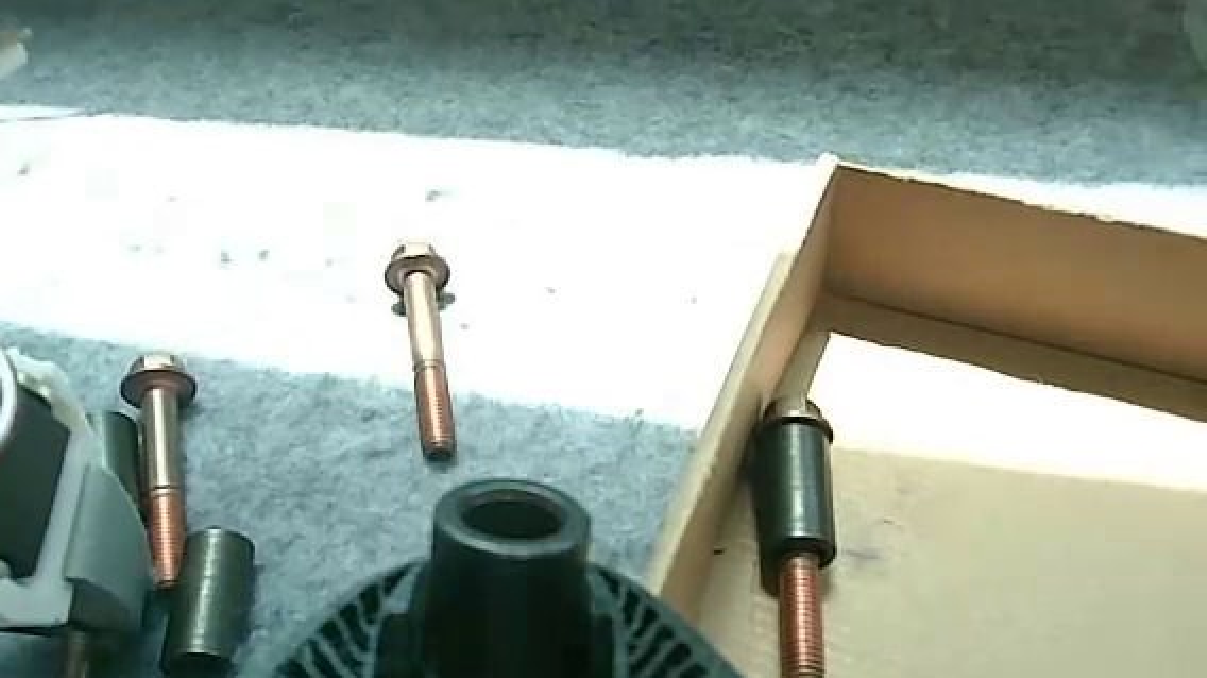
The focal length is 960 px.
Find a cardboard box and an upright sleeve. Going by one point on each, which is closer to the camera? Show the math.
Cardboard box: pixel (995, 268), depth ~ 26.5 cm
Upright sleeve: pixel (513, 662), depth ~ 10.7 cm
Comparison: 10.7 < 26.5
Closer: upright sleeve
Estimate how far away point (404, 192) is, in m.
0.340
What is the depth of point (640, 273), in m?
0.308
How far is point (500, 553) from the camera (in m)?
0.104
